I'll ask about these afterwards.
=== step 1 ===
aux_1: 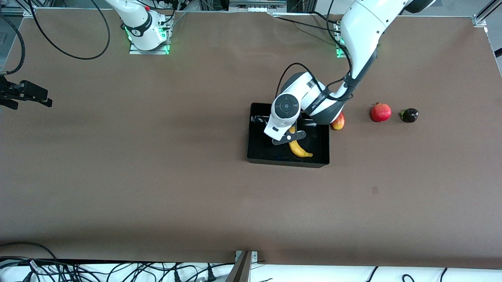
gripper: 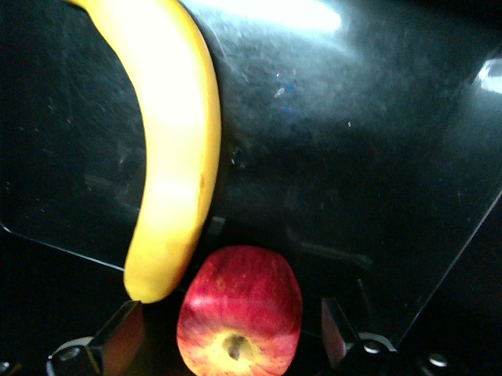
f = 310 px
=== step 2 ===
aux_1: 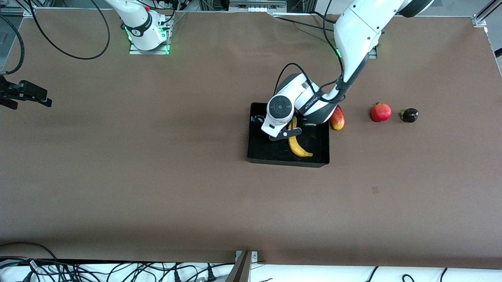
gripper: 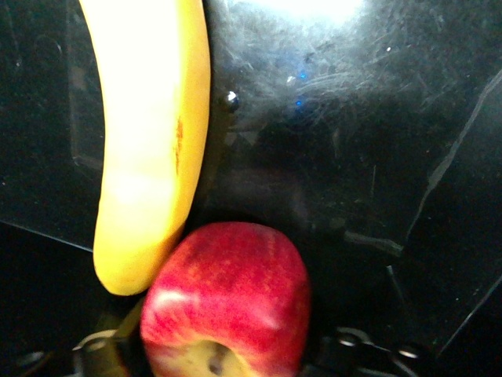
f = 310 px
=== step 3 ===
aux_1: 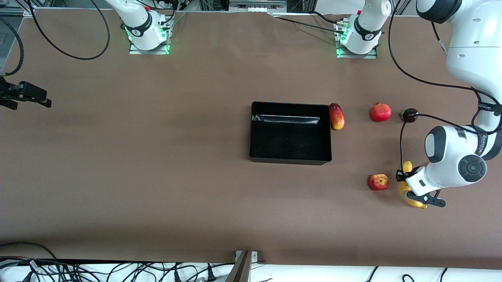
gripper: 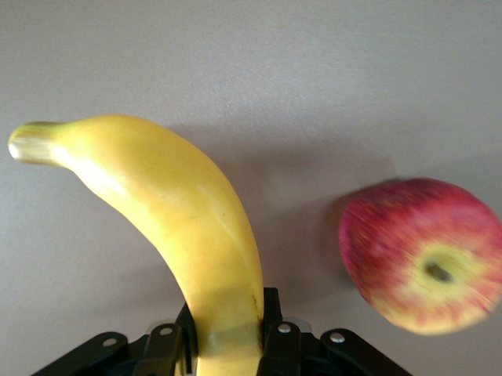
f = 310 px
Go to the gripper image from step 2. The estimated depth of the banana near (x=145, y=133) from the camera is 11 centimetres.
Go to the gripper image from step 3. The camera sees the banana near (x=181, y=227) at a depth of 11 centimetres.
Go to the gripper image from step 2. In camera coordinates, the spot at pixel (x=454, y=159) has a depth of 13 centimetres.
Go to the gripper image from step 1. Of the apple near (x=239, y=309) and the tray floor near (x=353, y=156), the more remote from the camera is the tray floor.
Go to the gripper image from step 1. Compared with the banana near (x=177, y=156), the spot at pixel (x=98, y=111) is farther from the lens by 4 centimetres.
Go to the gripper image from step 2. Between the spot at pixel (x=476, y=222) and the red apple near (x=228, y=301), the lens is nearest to the red apple near (x=228, y=301).
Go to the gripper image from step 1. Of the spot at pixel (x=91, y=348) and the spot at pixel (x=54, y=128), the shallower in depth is the spot at pixel (x=91, y=348).
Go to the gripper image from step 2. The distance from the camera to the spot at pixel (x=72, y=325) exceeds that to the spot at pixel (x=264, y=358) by 5 centimetres.
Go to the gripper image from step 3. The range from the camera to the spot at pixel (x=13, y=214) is 19 centimetres.
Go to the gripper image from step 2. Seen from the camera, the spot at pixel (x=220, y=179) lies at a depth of 15 centimetres.
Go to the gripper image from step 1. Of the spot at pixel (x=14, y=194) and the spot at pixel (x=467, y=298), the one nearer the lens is the spot at pixel (x=467, y=298).
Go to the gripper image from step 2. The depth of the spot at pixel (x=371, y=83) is 12 centimetres.
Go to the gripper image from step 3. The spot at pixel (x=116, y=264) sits 20 centimetres from the camera.
